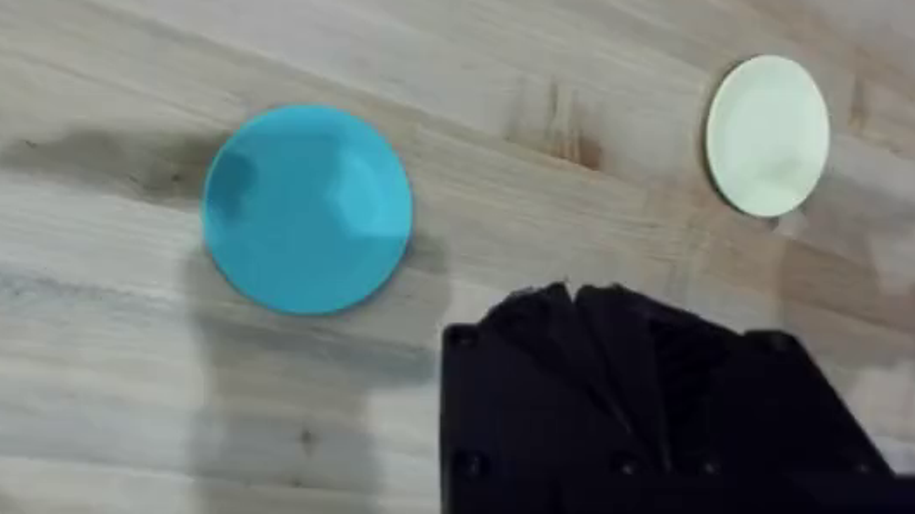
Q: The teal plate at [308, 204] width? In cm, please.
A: 11.4 cm, roughly.
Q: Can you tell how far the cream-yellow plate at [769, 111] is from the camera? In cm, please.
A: About 45.5 cm.
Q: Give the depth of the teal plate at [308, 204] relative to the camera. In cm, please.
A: I'd estimate 34.7 cm.
